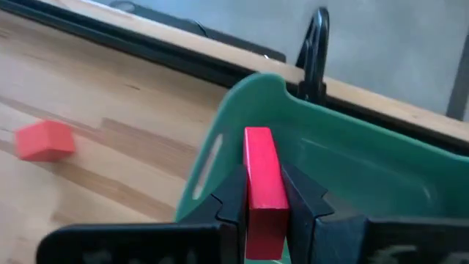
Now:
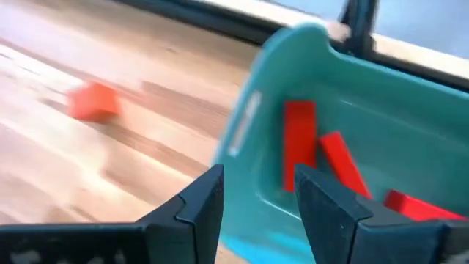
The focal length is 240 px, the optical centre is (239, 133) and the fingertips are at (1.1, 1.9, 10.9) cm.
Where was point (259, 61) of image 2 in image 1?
[224, 102]
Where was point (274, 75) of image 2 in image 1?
[237, 115]
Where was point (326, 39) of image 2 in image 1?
[283, 86]
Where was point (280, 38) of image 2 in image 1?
[243, 83]
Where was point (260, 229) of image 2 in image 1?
out of view
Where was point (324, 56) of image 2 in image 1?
[282, 99]
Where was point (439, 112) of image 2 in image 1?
[382, 149]
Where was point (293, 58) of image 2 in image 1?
[255, 100]
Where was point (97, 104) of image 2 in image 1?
[50, 143]
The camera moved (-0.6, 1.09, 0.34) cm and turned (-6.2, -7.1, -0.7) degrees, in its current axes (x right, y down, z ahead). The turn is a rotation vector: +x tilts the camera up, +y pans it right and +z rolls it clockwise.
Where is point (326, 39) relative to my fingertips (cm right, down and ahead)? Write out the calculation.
Same point in image 1: (283, 86)
Lens distortion: small
Corrected for the turn = (283, 86) rotated by (6.2, 7.1, 0.7) degrees = (317, 57)
Parallax in y = 57 − 39 = 18 px
Pixels from centre = 57 − 133 = -76 px
Depth = (focal length × move down − pixels from centre × move ahead) ÷ parallax = (240 × 1.09 − (-76) × 0.34) ÷ 18 = (261.6 − (-25.84)) ÷ 18 = 287.44 ÷ 18 = 16.0 cm
Right of the camera = (x − centre x) × depth ÷ focal length = (326 − 239) × 16.0 ÷ 240 = 5.8 cm
Down from the camera = (y − centre y) × depth ÷ focal length = (39 − 133) × 16.0 ÷ 240 = -6.3 cm
From the fingertips = (right, down, depth) − fingertips = (5.8, -6.3, 16.0) − (1.1, 1.9, 10.9) = (4.7, -8.2, 5.1) cm
Would the fingertips close on that exact spot? no
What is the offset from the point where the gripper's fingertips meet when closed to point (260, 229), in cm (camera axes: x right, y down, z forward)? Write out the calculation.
Same point in image 1: out of view, so can't triangulate
Depth by eye ≈ 20.7 cm
Right of the camera = (x − centre x) × depth ÷ focal length = (260 − 239) × 20.7 ÷ 240 = 1.8 cm
Down from the camera = (y − centre y) × depth ÷ focal length = (229 − 133) × 20.7 ÷ 240 = 8.3 cm
From the fingertips = (right, down, depth) − fingertips = (1.8, 8.3, 20.7) − (1.1, 1.9, 10.9) = (0.7, 6.4, 9.8) cm
Would the fingertips close on that exact spot? no
